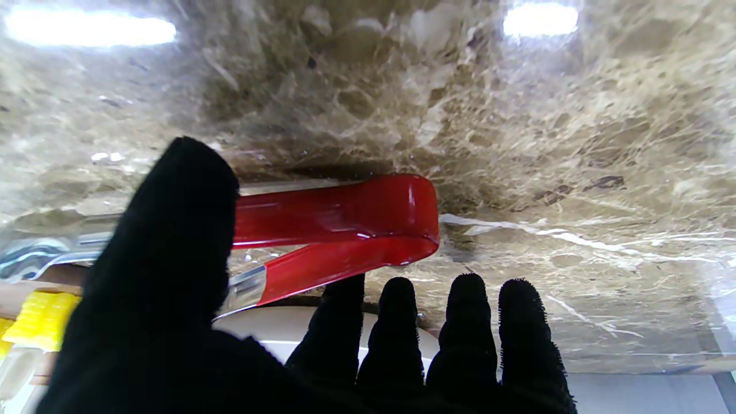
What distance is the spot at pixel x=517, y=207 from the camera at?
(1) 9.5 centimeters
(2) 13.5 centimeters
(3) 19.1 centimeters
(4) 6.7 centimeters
(2) 13.5 centimeters
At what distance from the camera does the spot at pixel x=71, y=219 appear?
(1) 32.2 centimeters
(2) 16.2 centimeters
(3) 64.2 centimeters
(2) 16.2 centimeters
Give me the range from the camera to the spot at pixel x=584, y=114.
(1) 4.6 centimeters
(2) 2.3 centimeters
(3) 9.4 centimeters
(3) 9.4 centimeters
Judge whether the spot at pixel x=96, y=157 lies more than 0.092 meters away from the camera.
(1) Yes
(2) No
(1) Yes
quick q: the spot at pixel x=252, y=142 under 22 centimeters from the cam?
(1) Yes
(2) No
(1) Yes
